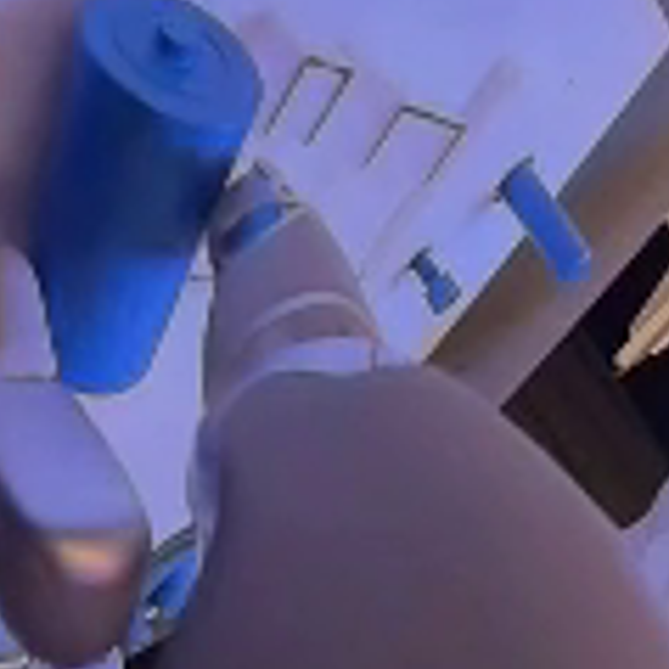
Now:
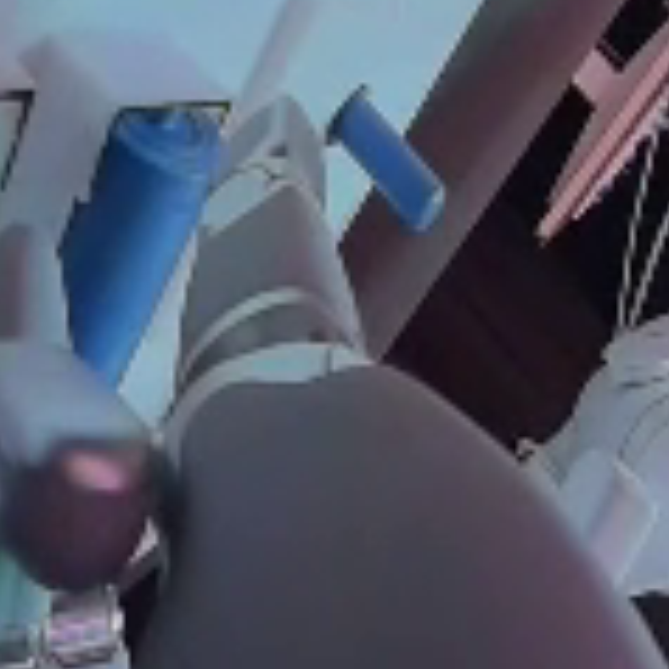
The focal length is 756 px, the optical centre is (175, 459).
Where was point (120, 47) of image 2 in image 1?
[388, 67]
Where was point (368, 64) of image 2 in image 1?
[538, 139]
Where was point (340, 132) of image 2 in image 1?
[506, 191]
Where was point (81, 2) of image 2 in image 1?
[372, 23]
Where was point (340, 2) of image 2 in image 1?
[524, 80]
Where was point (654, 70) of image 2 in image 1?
out of view
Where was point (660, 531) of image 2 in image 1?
out of view
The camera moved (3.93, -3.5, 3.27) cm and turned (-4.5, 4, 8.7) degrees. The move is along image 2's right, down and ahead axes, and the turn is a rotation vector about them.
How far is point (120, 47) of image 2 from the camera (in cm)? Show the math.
In image 1: (388, 67)
Lens distortion: too large to triangulate
Depth by eye ≈ 14.2 cm
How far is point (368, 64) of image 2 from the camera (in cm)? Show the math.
In image 1: (538, 139)
Lens distortion: too large to triangulate
Depth by eye ≈ 24.3 cm
